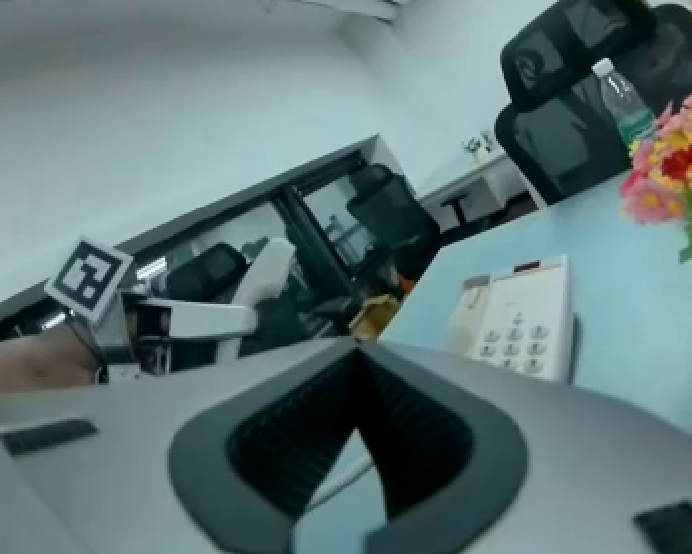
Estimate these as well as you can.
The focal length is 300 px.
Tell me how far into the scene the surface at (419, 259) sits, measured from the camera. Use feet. 5.6 feet.
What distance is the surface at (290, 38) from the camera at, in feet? 6.3 feet.
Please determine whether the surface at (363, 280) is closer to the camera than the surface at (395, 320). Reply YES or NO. NO.
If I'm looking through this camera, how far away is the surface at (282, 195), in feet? 6.3 feet.
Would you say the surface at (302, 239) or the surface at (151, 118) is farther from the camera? The surface at (302, 239).
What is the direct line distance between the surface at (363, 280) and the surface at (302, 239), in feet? 1.7 feet.
